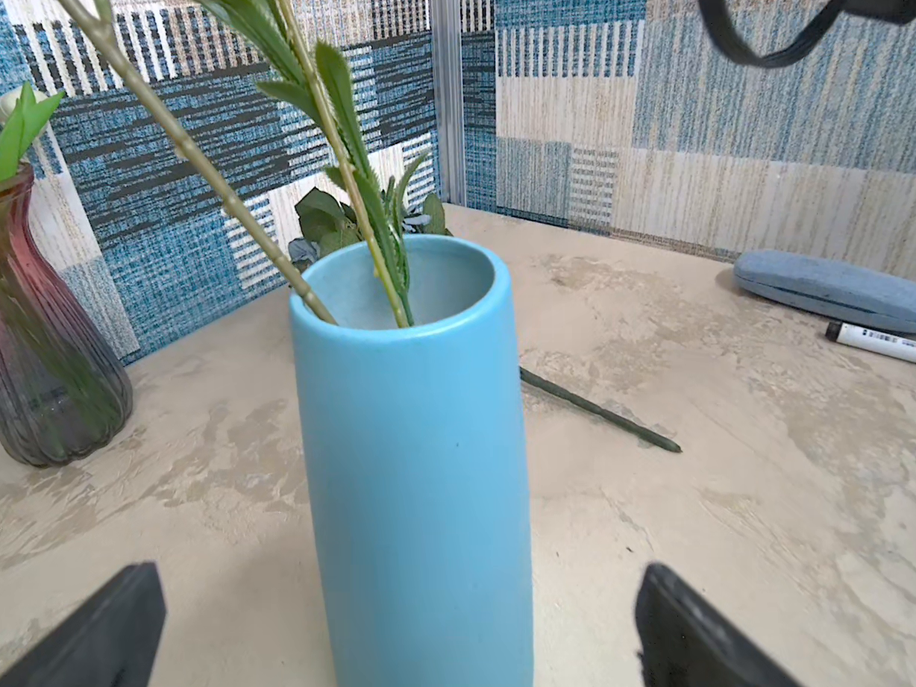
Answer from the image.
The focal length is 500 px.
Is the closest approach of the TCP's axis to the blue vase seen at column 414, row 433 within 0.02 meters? Yes.
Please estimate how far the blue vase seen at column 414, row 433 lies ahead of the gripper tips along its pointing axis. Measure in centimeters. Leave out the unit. 4.9
